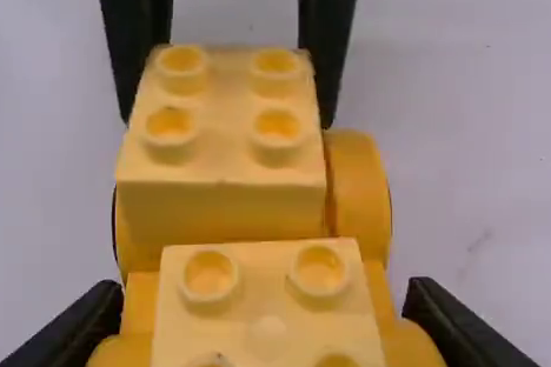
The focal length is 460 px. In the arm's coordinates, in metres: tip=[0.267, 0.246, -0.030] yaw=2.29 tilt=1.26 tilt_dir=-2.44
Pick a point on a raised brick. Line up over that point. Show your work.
Raised brick: at (221, 155)
Where the gripper would land: (272, 306)
Offset right in the image ≈ -0.010 m
Offset up in the image ≈ 0.009 m
Image right, in the arm's axes = (cos(yaw), sin(yaw)) = (cos(2.29), sin(2.29)) = (-0.659, 0.752)
Image up, in the arm's axes = (-sin(yaw), cos(yaw)) = (-0.752, -0.659)
Move = offset right * image right + offset up * image up = -0.010 * (-0.659, 0.752) + 0.009 * (-0.752, -0.659) = (0.000, -0.013) m
Target = tip + move = (0.267, 0.246) + (0.000, -0.013) = (0.267, 0.233) m
Length of the move = sqrt(0.000^2 + (-0.013)^2) = 0.013 m
Lined up to begin with (within 0.02 m)? 0.013 < 0.02, so yes
